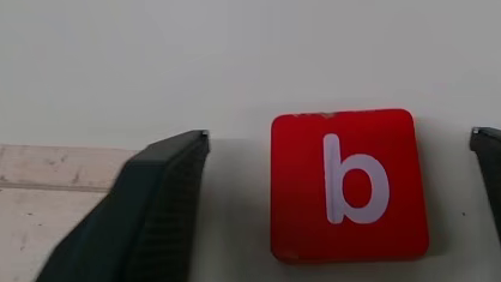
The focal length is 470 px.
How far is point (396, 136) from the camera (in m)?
0.108
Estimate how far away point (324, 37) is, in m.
0.140
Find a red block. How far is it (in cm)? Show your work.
Location: (348, 189)
Endpoints: (271, 189), (421, 183)
Apparent size = sqrt((421 - 271)**2 + (189 - 183)**2) = 150 px
Real size ~ 3.3 cm
Distance from the camera = focal length * real size / apparent size = 470 * 3.3 / 150 = 10.3 cm
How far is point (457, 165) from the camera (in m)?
0.118
